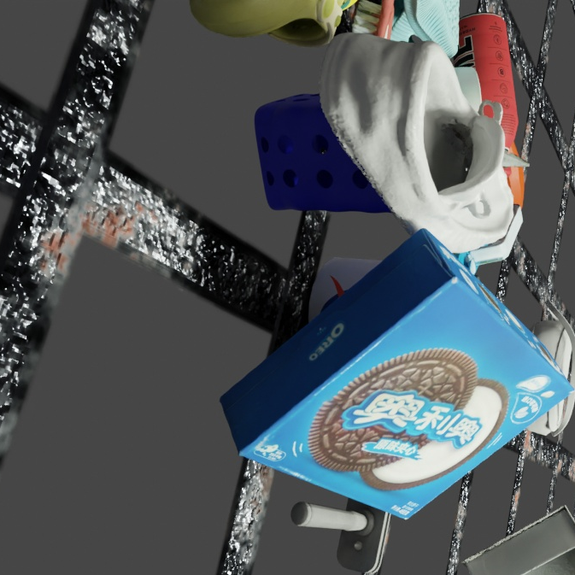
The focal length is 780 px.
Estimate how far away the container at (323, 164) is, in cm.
58.6
